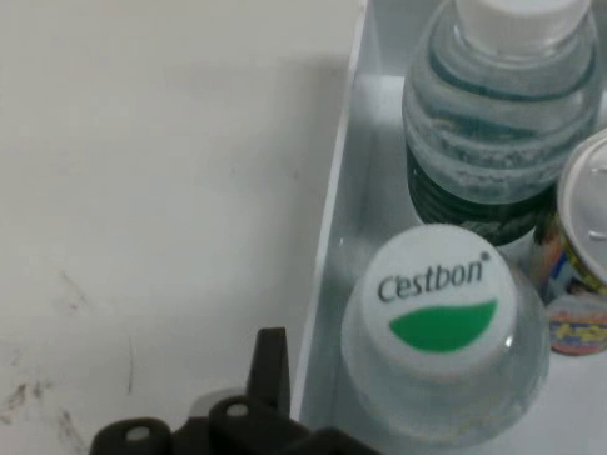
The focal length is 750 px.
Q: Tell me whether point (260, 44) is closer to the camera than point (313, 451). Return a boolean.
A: False
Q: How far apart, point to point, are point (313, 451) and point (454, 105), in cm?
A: Roughly 12.1 centimetres in a straight line.
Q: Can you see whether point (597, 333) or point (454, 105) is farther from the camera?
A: Point (597, 333) sits farther back.
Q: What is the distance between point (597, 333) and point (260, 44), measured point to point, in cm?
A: I get 21.1 centimetres.
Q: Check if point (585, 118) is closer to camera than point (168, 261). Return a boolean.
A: True
